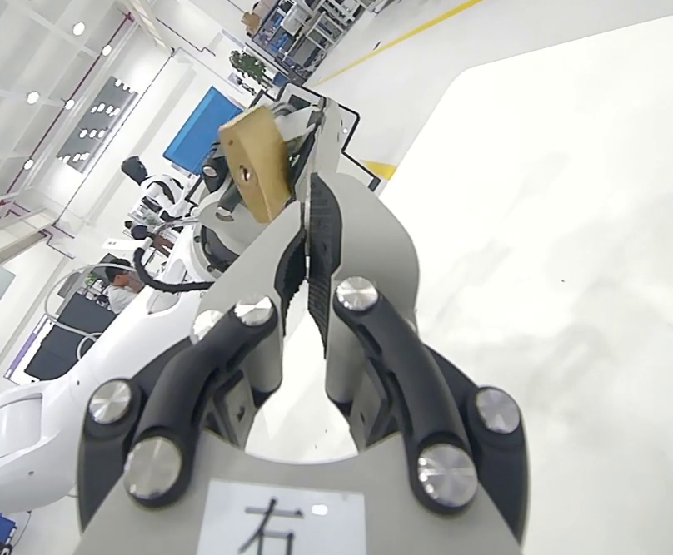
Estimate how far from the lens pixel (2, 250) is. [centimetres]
500.8

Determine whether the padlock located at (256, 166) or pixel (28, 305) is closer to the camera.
padlock located at (256, 166)

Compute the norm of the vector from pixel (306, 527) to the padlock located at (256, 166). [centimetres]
13.7

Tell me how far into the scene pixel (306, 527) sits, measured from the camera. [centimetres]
6.4

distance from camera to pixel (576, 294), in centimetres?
29.8

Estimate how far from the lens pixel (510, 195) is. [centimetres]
39.0

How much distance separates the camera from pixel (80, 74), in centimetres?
505.3

